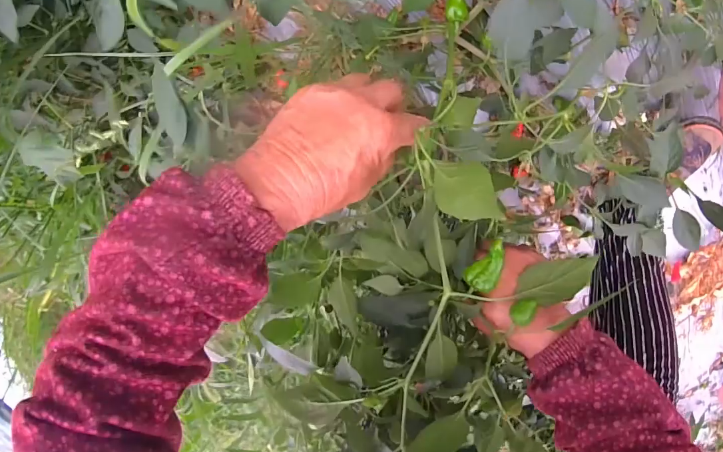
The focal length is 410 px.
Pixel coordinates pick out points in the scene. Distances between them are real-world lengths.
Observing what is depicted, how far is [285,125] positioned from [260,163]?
0.096ft

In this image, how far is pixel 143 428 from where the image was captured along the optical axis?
0.180 metres

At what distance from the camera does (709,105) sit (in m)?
0.409

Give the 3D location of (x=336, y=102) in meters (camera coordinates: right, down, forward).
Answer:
(-0.016, -0.075, 0.243)

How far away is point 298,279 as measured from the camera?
14.38 inches

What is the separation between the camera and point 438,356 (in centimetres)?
31.5

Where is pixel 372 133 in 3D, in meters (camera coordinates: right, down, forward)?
(0.006, -0.054, 0.236)

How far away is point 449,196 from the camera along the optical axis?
21.5cm

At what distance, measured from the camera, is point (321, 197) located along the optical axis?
0.237 metres

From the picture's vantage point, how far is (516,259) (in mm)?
319

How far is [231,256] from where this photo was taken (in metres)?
0.211

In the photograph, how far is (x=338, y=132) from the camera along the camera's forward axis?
0.235 metres

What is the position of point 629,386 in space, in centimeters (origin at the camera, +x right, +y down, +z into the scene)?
(18.4, 12.1, 23.0)

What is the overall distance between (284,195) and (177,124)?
3.13 inches
